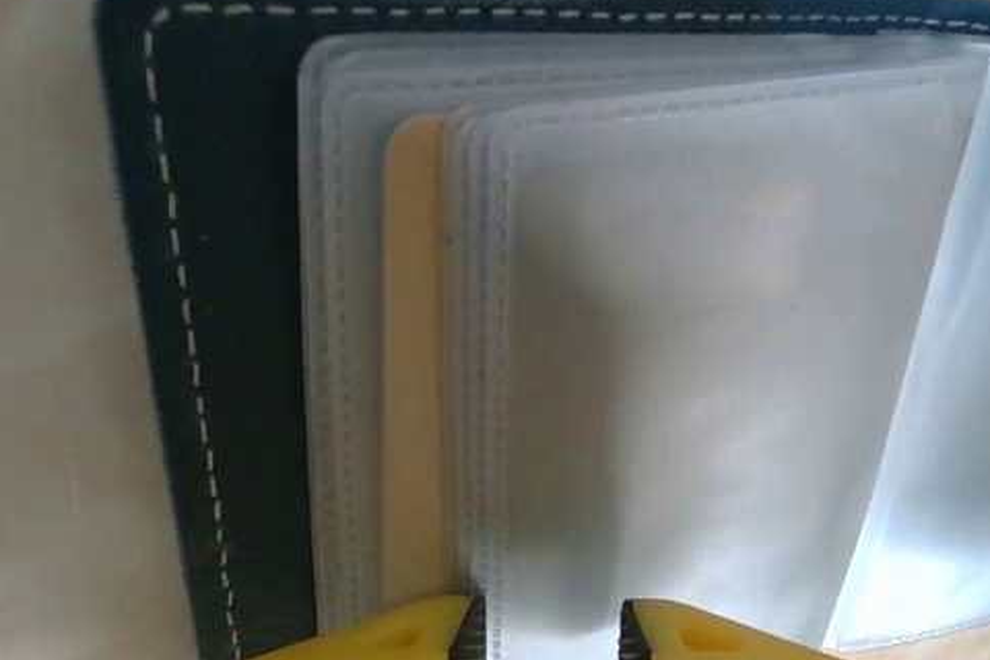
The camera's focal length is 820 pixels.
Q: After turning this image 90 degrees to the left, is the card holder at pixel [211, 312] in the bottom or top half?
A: Bottom.
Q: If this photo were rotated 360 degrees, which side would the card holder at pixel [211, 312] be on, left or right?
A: Left.
